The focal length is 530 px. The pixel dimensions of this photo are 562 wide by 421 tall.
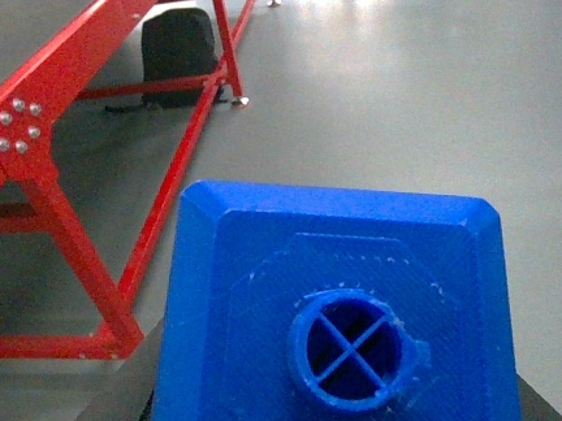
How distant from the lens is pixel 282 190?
70 mm

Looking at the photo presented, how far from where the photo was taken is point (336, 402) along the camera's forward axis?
0.062m

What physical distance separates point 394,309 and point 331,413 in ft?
0.048

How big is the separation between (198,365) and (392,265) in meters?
0.027

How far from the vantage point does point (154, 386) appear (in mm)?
69

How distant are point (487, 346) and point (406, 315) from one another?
0.011 meters

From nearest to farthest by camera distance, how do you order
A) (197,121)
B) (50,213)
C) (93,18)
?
1. (50,213)
2. (93,18)
3. (197,121)

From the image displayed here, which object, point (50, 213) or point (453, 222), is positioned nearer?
point (453, 222)

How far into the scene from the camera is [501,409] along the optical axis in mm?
65

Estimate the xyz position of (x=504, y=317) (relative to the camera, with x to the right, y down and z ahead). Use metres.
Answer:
(0.029, 0.014, 0.069)

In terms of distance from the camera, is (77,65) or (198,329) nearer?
(198,329)

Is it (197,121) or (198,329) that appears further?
(197,121)

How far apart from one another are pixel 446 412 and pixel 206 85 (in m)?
2.271

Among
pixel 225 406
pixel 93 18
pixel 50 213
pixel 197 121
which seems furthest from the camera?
pixel 197 121

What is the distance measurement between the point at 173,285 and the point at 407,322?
0.096 feet

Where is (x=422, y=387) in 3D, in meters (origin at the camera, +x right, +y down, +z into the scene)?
(0.017, 0.021, 0.064)

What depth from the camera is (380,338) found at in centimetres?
6.5

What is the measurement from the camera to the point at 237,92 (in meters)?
2.342

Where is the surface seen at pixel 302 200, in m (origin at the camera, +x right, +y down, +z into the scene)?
(0.003, -0.001, 0.068)

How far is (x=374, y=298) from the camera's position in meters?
0.065

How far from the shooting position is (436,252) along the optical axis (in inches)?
2.60

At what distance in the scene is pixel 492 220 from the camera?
0.069 m
